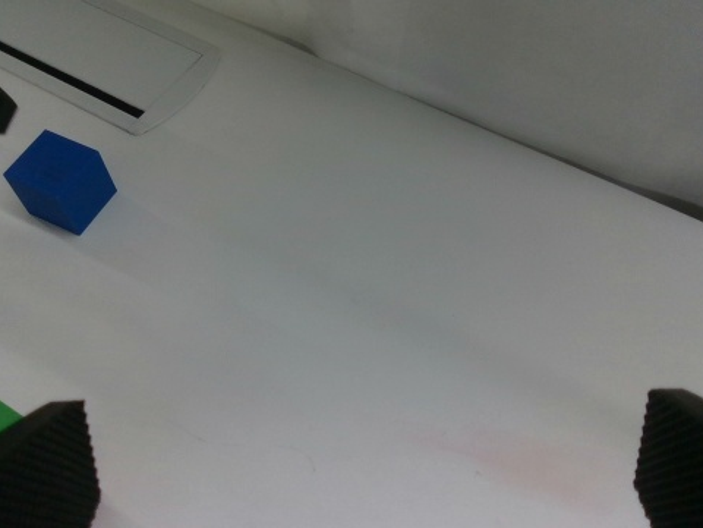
**Question:** Is it the case that pixel column 555, row 181 is closer to the camera than pixel column 144, row 336? Return a boolean.
**Answer:** False

**Question:** I need to know if pixel column 677, row 52 is closer than 0.27 meters to the camera. Return a boolean.
**Answer:** False

**Question:** Depth-wise, which is further back, pixel column 208, row 204 or pixel column 167, row 461?
**Answer:** pixel column 208, row 204

**Question:** Distance, pixel column 208, row 411 to pixel column 208, row 204? In metres, please. Leave out the unit.
**Answer:** 0.177

**Question:** does pixel column 40, row 147 exceed 0.7 meters in distance from the camera
Return a boolean.
**Answer:** False

**Question:** How far away from the viewer does pixel column 208, row 411 sit? In metres, please. Leave out the unit.
**Answer:** 0.452

